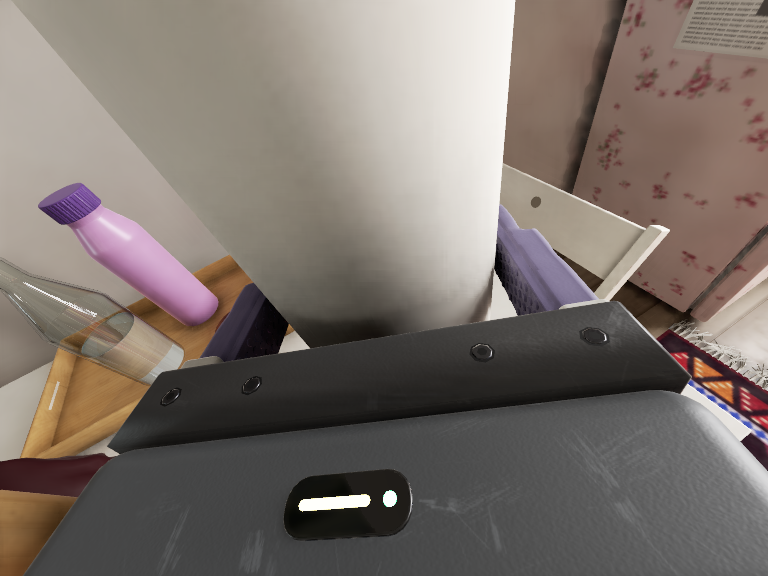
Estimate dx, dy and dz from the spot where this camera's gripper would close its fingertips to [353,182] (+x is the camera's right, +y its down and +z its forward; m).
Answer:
(-0.006, 0.005, -0.102)

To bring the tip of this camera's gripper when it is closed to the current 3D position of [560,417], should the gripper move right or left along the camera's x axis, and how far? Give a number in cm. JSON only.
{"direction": "right", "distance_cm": 2.6}

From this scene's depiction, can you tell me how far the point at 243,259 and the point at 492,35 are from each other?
66 millimetres

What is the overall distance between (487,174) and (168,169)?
0.064 m

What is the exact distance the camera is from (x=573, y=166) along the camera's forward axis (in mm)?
1244

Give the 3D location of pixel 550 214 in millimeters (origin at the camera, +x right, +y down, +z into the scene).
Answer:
(342, -151, 606)

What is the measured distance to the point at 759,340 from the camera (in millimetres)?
1014

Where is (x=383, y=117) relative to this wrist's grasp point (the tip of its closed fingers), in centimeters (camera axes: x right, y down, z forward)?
(-0.1, -0.3, -10.8)

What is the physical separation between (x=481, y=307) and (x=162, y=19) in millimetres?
101

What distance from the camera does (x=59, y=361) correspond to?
23.63 inches

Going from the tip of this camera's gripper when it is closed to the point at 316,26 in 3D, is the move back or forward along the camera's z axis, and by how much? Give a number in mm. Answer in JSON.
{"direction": "back", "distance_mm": 117}

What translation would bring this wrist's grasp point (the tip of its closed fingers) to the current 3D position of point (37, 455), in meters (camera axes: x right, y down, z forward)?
(-0.541, 0.284, 0.310)

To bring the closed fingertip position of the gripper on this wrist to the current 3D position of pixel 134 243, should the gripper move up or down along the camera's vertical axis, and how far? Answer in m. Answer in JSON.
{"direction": "up", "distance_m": 0.049}

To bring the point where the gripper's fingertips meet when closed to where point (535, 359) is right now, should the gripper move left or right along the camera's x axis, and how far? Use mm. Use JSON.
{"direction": "right", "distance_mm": 27}

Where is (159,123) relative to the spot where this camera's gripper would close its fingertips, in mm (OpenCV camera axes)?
(-34, -2, -108)

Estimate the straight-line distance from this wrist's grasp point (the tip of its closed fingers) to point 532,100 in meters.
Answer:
1.078

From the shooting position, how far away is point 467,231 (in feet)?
0.233

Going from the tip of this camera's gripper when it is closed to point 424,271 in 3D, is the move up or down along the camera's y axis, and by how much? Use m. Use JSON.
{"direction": "down", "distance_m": 0.019}

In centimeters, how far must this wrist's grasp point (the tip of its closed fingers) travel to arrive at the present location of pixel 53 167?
73.4

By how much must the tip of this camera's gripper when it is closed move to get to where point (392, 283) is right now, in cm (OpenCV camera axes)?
(0.1, 2.1, -8.3)
